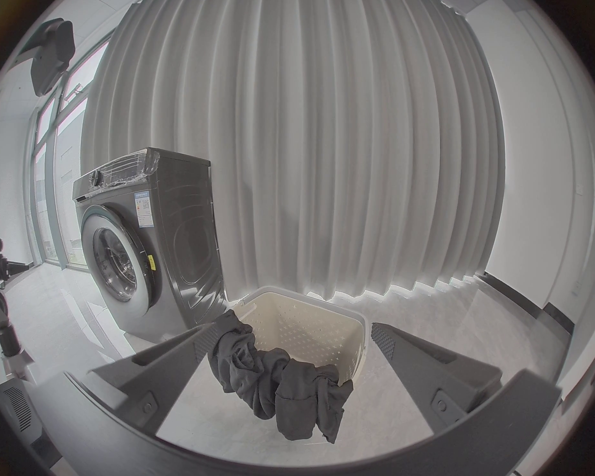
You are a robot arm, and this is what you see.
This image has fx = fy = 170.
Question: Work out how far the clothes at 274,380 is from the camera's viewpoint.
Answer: Roughly 28.7 centimeters

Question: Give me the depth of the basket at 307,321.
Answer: Roughly 54.1 centimeters

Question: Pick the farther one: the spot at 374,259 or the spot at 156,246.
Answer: The spot at 374,259

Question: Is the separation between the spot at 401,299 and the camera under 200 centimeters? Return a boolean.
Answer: True

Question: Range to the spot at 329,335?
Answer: Roughly 50.6 centimeters

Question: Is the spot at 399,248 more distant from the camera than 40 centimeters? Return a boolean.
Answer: True

